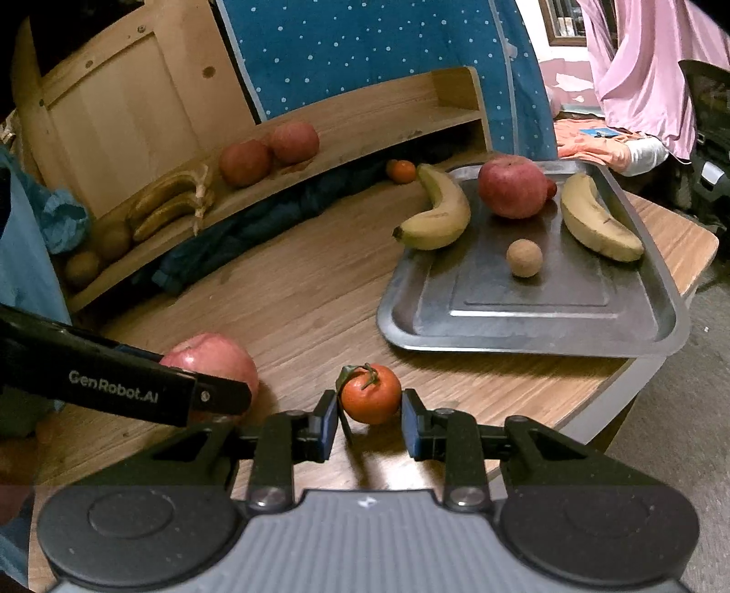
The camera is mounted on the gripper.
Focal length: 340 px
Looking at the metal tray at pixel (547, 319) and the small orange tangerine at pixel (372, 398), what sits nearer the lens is the small orange tangerine.
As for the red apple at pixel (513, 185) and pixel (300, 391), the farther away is the red apple at pixel (513, 185).
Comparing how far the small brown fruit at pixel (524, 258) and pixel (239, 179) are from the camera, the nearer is the small brown fruit at pixel (524, 258).
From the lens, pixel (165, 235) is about 37 centimetres away.
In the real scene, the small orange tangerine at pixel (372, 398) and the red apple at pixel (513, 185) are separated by 22 centimetres, point to point.
